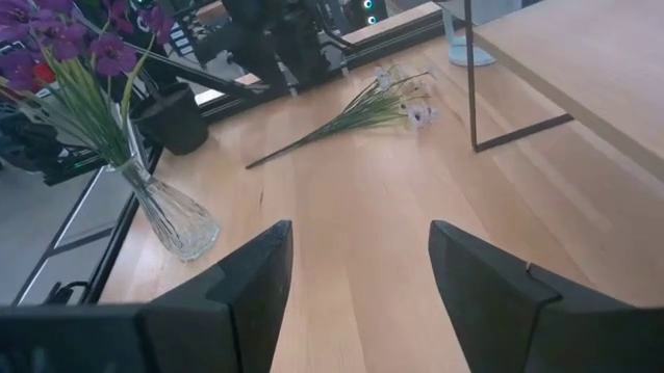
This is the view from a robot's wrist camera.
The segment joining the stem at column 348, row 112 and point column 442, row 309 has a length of 13.4 inches.
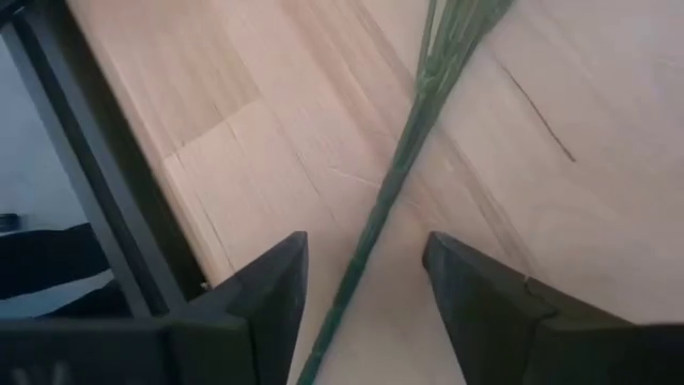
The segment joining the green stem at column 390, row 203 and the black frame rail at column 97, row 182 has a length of 4.0 inches.
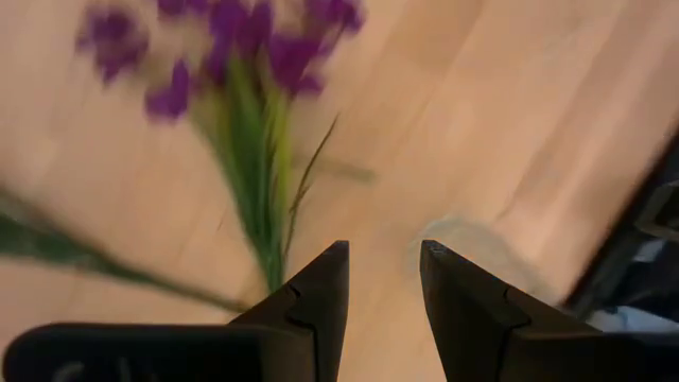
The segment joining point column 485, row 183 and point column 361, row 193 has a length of 3.8 inches.
